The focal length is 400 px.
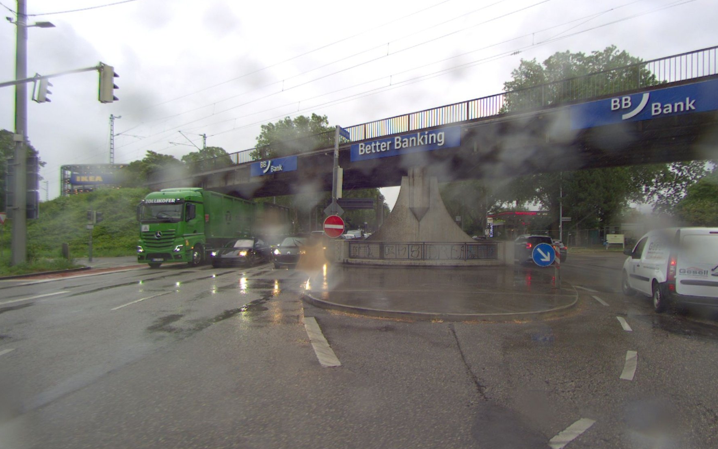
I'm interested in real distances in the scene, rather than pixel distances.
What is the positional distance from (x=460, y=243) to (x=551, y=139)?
5.61 metres

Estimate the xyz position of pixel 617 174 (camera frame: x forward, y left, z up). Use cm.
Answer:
(4261, -2779, 510)

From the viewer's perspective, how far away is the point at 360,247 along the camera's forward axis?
36.0 ft

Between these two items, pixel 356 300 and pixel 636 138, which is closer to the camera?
pixel 356 300

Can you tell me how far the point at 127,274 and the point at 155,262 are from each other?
4.10m

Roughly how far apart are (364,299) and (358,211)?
2278 millimetres

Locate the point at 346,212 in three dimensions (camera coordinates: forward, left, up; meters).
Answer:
(10.90, 0.34, 0.31)

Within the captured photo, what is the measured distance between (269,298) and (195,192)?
12379 mm

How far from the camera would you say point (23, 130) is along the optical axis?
1730 cm

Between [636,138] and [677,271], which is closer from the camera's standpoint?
[677,271]

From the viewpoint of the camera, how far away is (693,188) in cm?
2794

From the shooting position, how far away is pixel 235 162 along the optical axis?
2993cm

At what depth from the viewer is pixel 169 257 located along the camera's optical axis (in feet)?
62.1

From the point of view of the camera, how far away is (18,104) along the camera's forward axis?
56.3 feet

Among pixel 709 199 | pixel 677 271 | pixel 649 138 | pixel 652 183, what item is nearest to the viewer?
pixel 677 271

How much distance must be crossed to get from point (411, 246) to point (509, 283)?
6.46 metres

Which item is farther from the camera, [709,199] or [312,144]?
[709,199]

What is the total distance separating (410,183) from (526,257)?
10.5 meters

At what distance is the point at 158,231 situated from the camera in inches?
755

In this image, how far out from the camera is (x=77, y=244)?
29.8 meters

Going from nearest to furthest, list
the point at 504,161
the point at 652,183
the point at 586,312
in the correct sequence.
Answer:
the point at 586,312 → the point at 504,161 → the point at 652,183

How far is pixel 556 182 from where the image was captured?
137 feet

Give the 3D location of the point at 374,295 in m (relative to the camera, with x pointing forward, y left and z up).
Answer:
(10.72, -0.41, -1.84)
